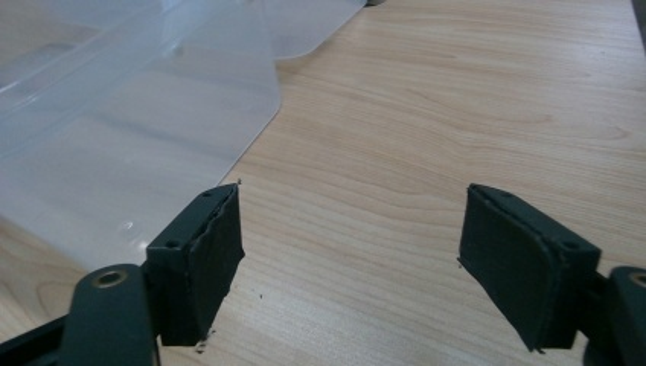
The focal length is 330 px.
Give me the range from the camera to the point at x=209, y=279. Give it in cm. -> 8
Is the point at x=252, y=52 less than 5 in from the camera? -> nope
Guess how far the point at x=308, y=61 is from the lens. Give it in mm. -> 293
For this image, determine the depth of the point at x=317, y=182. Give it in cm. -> 20
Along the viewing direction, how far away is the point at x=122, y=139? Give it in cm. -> 24
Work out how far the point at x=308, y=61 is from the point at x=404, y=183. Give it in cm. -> 16
